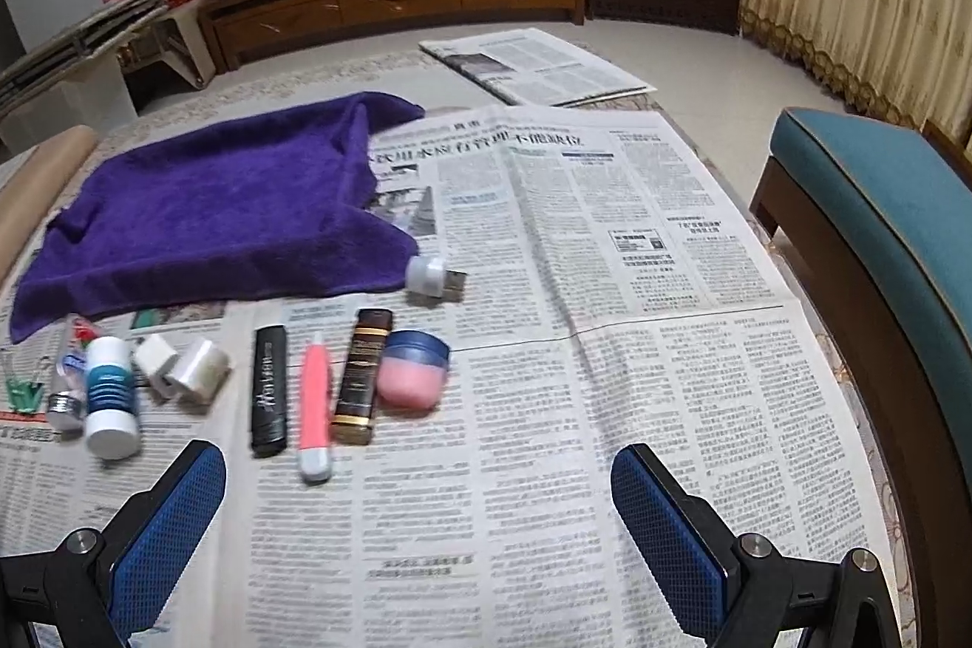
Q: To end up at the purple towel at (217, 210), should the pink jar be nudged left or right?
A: left
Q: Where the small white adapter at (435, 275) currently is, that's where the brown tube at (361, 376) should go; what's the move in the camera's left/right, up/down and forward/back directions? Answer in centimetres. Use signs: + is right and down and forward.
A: [4.0, -5.6, 2.6]
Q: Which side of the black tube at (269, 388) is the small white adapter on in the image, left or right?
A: right
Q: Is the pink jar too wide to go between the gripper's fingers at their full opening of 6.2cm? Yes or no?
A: no
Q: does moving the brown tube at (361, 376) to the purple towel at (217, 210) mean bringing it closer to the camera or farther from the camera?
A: farther
